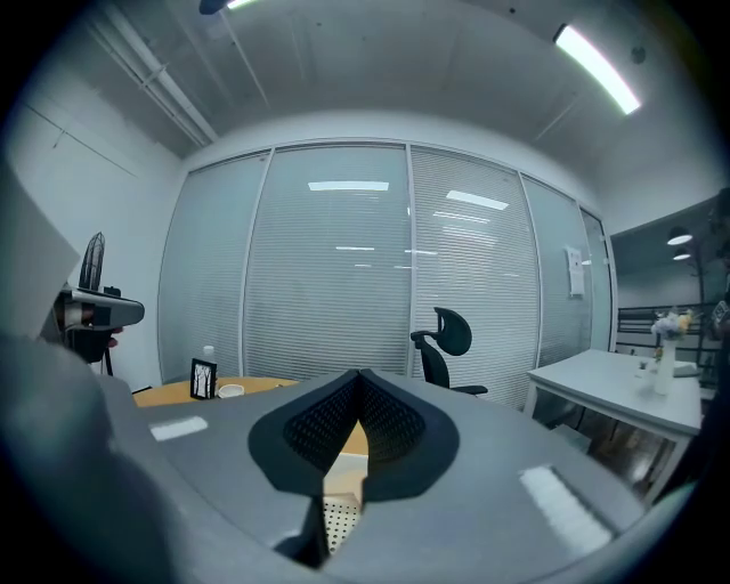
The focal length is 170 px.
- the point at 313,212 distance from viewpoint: 103.2cm.
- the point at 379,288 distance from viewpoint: 98.7cm.
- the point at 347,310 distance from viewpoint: 97.8cm.
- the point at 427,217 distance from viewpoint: 101.5cm.
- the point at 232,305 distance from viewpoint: 98.1cm.
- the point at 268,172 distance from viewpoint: 106.5cm.
